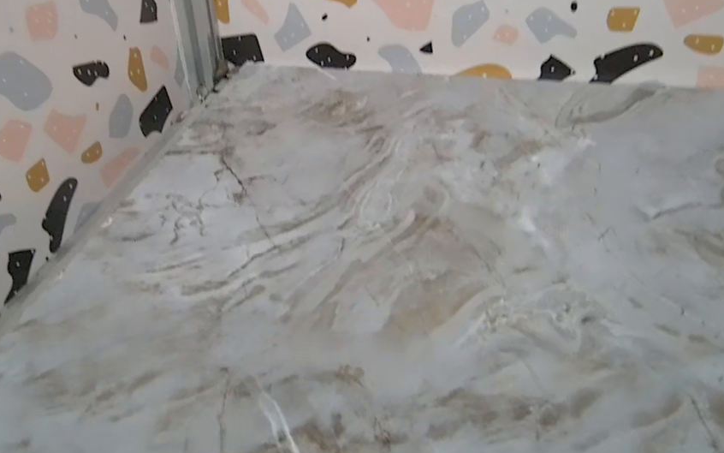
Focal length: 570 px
Estimate the camera's range to the point at <349, 305>. In millimetres, please. A rough figure will do.
311
closest to cam between the point at <199, 353> and the point at <164, 7>?
point at <199, 353>
Is the point at <38, 383> further back in the scene than the point at <511, 39>? True or false?
false
Report the depth difference of the point at <352, 151> with respect to the point at <590, 259>. In millimetres, please. A rough figure will do.
85
